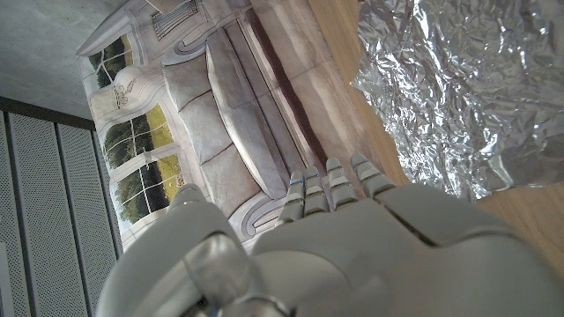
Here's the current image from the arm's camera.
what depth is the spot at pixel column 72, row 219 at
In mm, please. About 1101 mm from the camera.
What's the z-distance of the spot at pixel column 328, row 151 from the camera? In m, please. 0.565 m.
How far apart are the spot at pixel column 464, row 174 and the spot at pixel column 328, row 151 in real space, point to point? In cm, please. ~34.8 cm
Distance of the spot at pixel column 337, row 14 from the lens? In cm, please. Its depth is about 45.0 cm.
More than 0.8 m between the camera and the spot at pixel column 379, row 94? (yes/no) no
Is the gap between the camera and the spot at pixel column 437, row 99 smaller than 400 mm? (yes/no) yes
